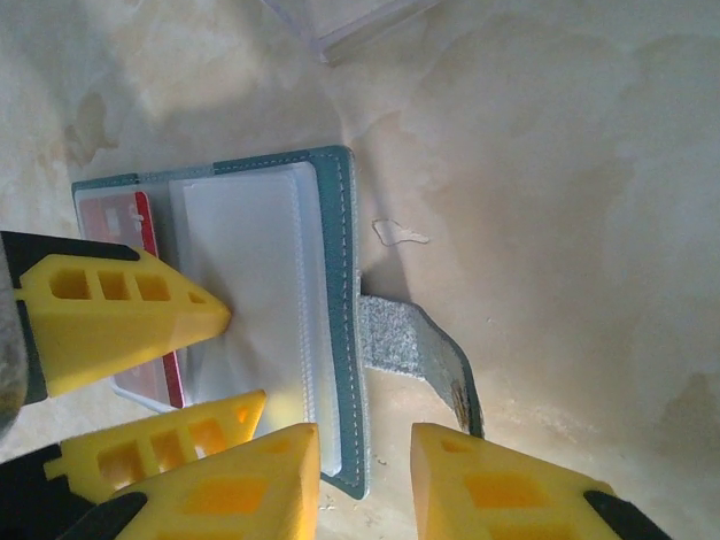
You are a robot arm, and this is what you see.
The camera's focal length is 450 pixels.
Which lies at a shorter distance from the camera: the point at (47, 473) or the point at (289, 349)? Closer: the point at (47, 473)
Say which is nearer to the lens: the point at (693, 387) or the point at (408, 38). The point at (693, 387) is nearer the lens.
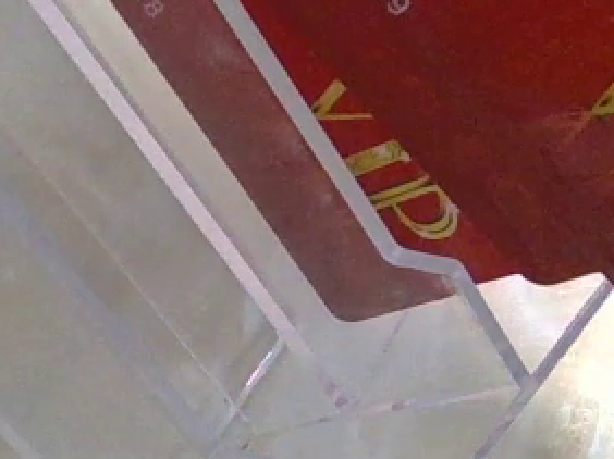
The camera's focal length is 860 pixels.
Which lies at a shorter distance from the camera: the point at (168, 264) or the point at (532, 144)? Closer: the point at (532, 144)
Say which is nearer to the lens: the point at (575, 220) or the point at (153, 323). The point at (575, 220) is nearer the lens.
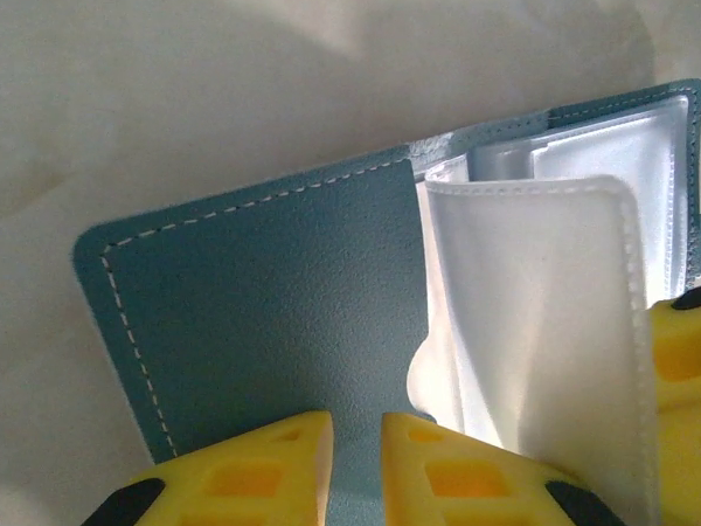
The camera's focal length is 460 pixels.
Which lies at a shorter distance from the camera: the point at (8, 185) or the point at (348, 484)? Closer: the point at (8, 185)
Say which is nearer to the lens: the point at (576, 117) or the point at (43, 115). The point at (43, 115) is nearer the lens.
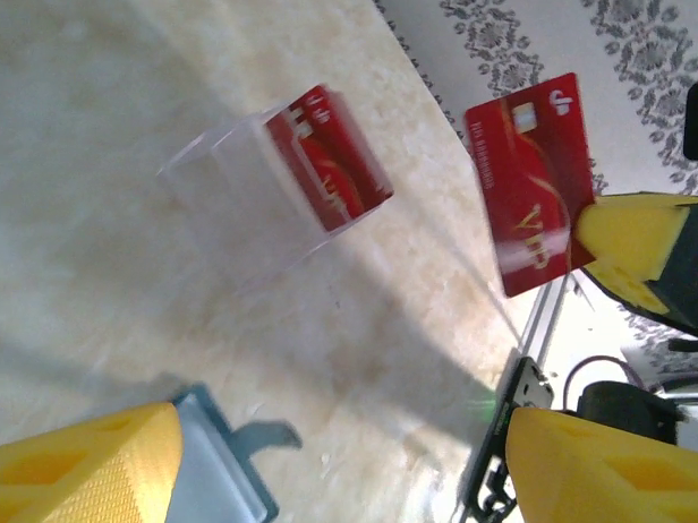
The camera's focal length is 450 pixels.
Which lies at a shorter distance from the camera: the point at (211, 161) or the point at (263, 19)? Closer: the point at (211, 161)
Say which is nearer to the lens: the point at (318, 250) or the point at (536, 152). The point at (536, 152) is nearer the lens.
